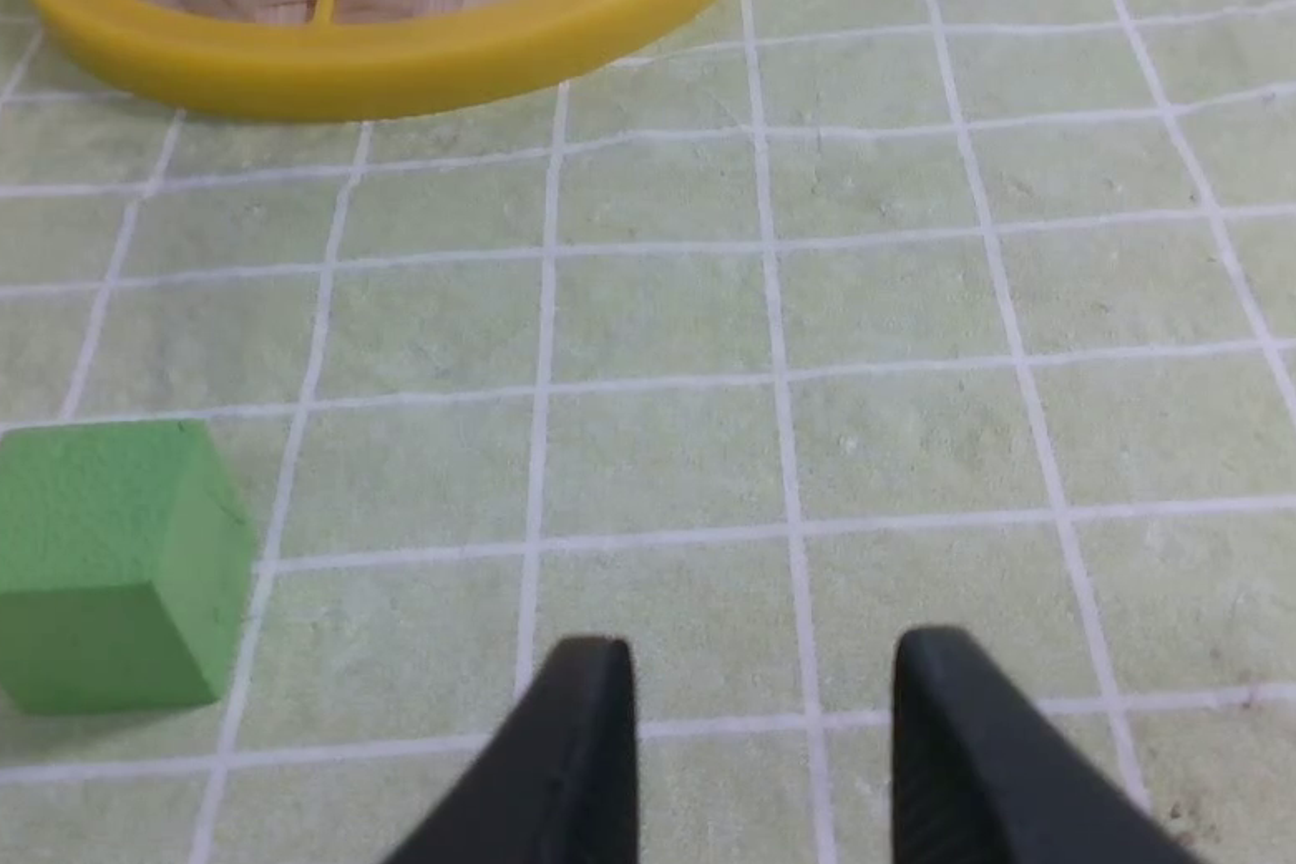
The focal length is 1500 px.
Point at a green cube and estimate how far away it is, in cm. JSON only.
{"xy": [98, 566], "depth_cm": 23.9}
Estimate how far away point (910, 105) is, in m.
0.37
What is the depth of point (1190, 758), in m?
0.24
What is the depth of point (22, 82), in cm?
40.0
